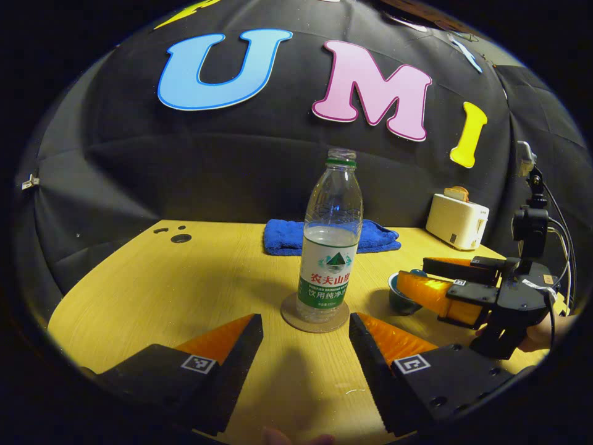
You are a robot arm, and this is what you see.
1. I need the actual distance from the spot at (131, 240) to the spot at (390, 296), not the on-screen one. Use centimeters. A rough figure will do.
Just about 60 cm.
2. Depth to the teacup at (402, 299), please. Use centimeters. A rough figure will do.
Its depth is about 23 cm.
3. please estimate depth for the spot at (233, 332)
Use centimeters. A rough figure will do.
11 cm.
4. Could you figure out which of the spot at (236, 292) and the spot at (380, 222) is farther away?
The spot at (380, 222) is farther.
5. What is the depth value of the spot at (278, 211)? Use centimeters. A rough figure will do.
About 52 cm.
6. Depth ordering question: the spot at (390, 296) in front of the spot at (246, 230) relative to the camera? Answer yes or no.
Yes
